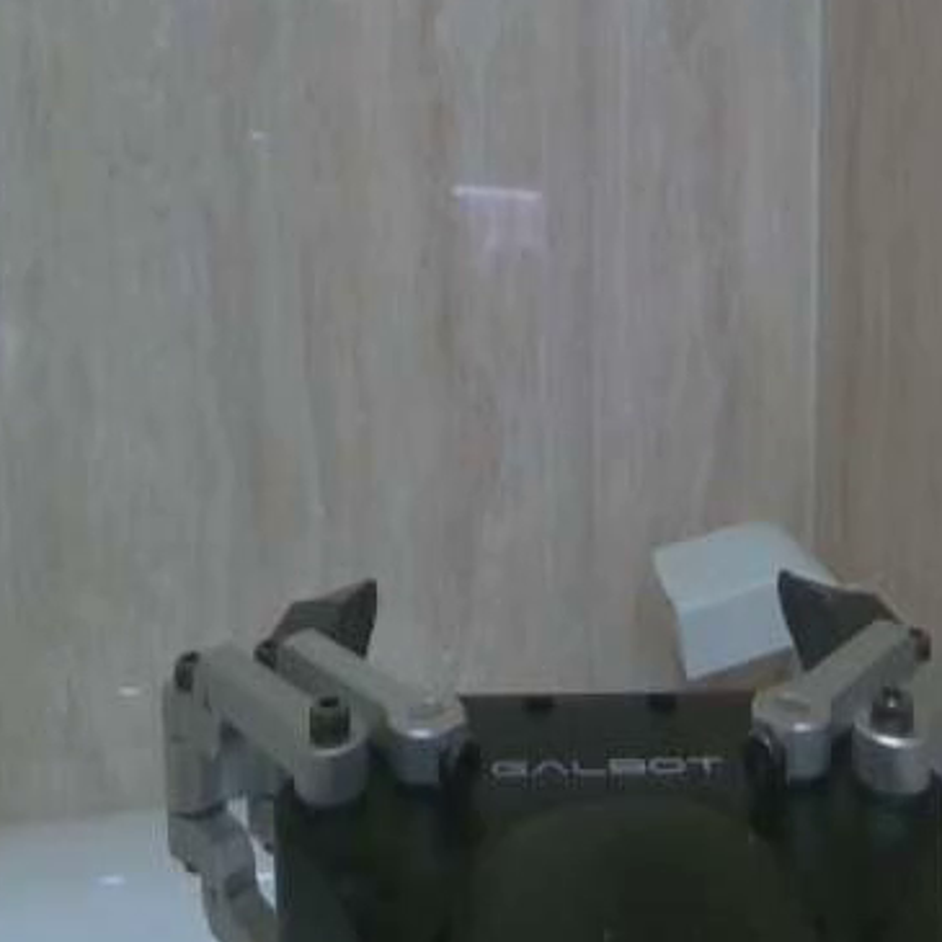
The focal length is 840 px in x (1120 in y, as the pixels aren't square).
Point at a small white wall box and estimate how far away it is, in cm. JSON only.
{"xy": [716, 579], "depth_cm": 53.3}
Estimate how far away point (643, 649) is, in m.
0.653
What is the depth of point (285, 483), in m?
0.615
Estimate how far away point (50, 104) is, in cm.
59.0
